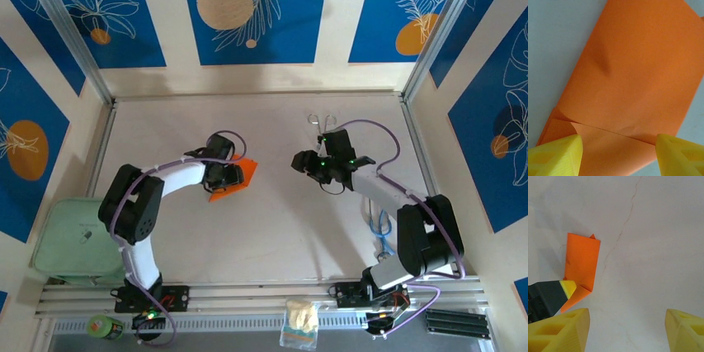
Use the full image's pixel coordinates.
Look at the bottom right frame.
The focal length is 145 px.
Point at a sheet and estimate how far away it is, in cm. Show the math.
Location: (582, 260)
Edges: (578, 302), (583, 236)
Size in pixels = √((583 − 578)² + (302 − 236)²) = 66 px
True size ≈ 13.5 cm
Distance = focal length × true size / size in pixels = 145 × 13.5 / 66 = 29.7 cm
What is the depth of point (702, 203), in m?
0.155
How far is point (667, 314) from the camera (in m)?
0.089
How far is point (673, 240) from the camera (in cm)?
17.6
